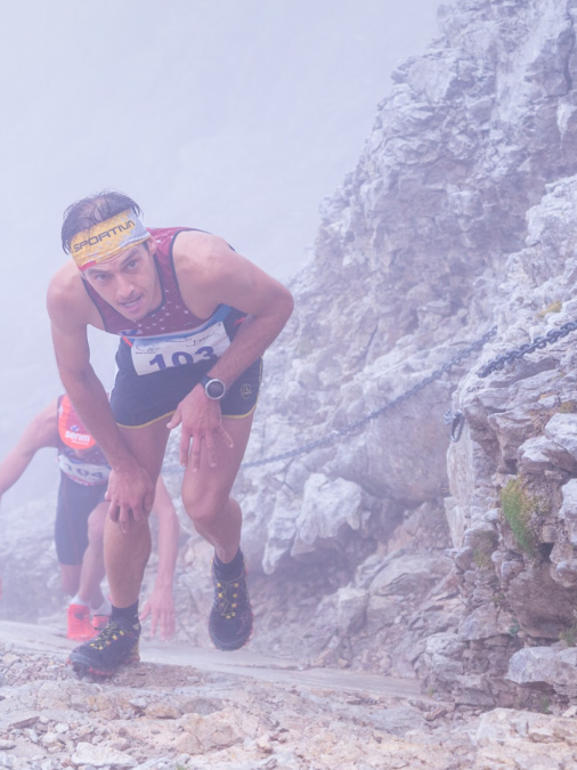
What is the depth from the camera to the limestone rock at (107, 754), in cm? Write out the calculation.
Opposite edges: (71, 755), (136, 761)
Actual size parallel to the image plane ≈ 26.3 cm
Apparent size = √((136 - 71)² + (761 - 755)²) = 65 px
Focal length ≈ 790 px
Depth = focal length · actual size / apparent size = 790 · 26.3 / 65 = 319.6 cm
